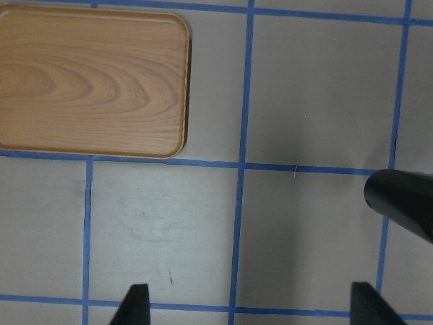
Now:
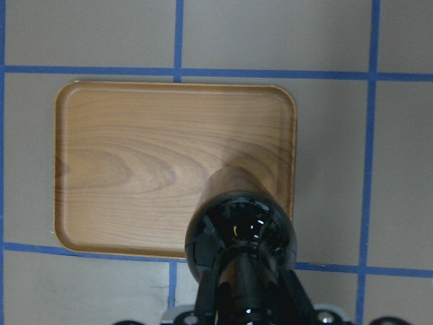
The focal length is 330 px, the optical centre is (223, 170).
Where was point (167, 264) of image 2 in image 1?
[85, 162]
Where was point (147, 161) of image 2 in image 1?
[67, 74]
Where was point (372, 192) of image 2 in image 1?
[250, 103]
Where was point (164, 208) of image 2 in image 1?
[81, 114]
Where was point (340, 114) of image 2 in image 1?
[225, 40]
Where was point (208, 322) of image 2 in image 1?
on the gripper
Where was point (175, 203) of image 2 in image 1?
[91, 110]
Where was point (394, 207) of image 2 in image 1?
[266, 115]
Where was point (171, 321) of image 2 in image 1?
on the gripper
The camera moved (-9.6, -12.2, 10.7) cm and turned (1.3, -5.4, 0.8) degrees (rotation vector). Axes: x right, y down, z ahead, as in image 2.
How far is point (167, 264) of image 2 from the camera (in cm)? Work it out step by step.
Match in image 1: (85, 162)
Lens distortion: small
Without the rotation = (85, 162) rotated by (-1.3, 5.4, -0.8) degrees = (120, 171)
Parallax in y = 171 - 264 = -93 px
Pixels from centre = 171 - 170 = 1 px
Depth = (focal length · move down - pixels from centre · move ahead) / parallax = (330 · (-12.2) - 1 · 10.7) / (-93) = (-4026 - 10.7) / (-93) = -4036.7 / (-93) = 43.4 cm
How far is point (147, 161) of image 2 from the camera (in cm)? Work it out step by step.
Match in image 1: (67, 74)
Lens distortion: small
Without the rotation = (67, 74) rotated by (-1.3, 5.4, -0.8) degrees = (103, 87)
Parallax in y = 87 - 161 = -74 px
Pixels from centre = 87 - 170 = -83 px
Depth = (focal length · move down - pixels from centre · move ahead) / parallax = (330 · (-12.2) - (-83) · 10.7) / (-74) = (-4026 - (-888.1)) / (-74) = -3137.9 / (-74) = 42.4 cm
